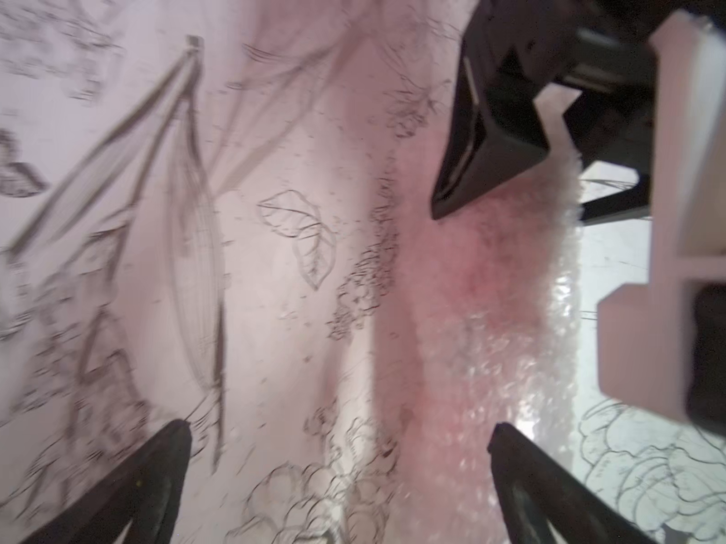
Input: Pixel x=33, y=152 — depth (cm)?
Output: 20.0 centimeters
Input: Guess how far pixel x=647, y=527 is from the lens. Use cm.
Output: 18.1 centimeters
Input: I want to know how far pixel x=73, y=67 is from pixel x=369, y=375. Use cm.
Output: 29.3 centimeters
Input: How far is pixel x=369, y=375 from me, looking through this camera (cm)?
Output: 18.8 centimeters
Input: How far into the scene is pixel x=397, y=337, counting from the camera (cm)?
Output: 19.0 centimeters
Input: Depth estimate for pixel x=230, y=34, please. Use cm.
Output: 21.2 centimeters
